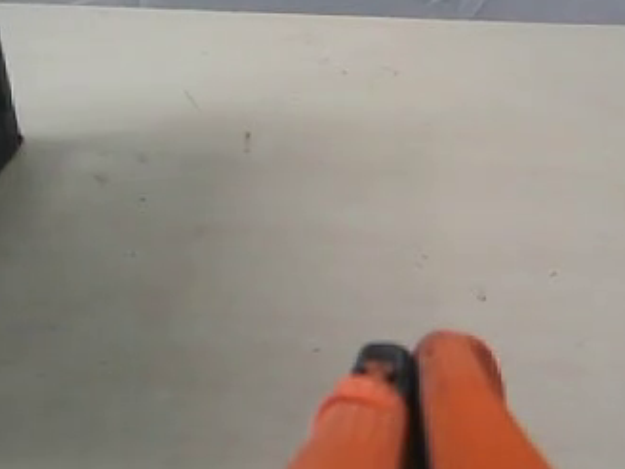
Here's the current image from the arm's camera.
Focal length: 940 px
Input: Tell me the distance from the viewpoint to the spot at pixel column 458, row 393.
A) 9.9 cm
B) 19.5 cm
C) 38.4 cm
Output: A) 9.9 cm
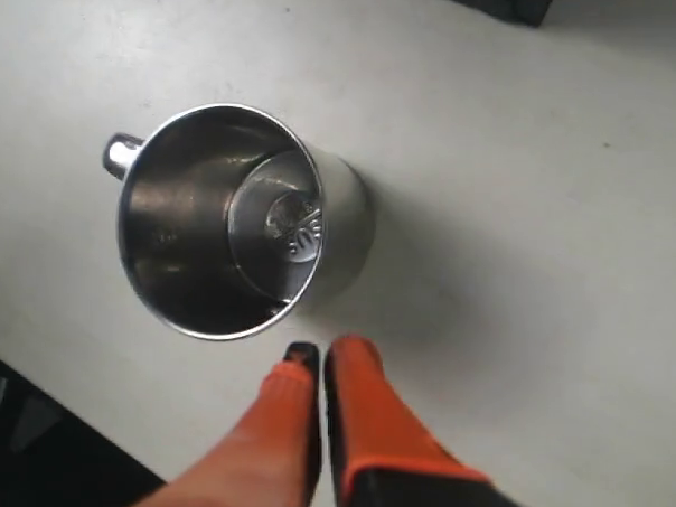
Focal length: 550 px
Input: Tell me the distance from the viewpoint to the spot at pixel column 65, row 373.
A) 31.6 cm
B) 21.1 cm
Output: A) 31.6 cm
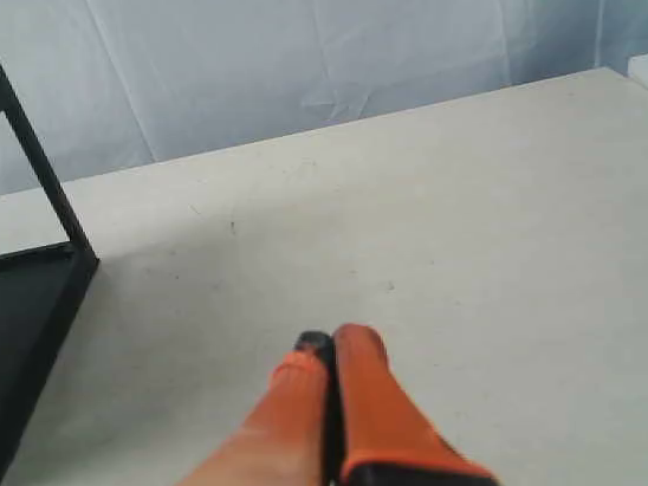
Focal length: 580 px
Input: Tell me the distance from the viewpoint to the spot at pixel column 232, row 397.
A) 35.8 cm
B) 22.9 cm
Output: A) 35.8 cm
